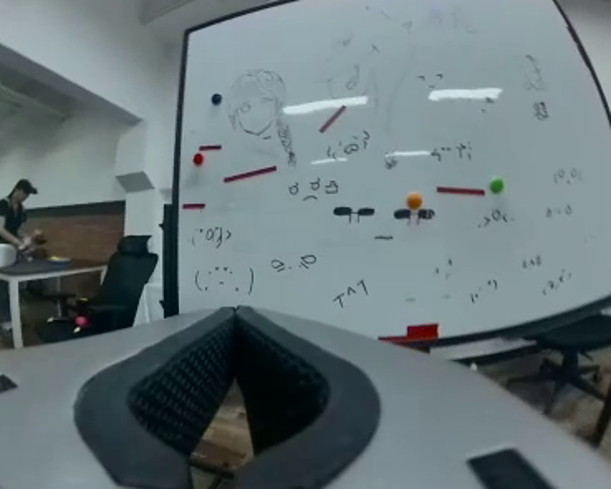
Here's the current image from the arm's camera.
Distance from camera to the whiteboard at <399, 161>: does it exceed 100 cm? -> No
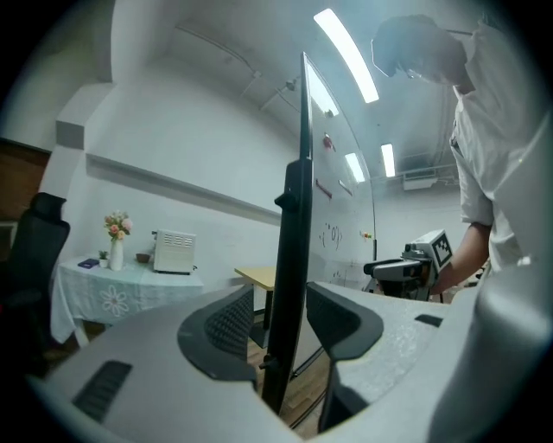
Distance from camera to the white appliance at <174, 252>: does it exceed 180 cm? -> No
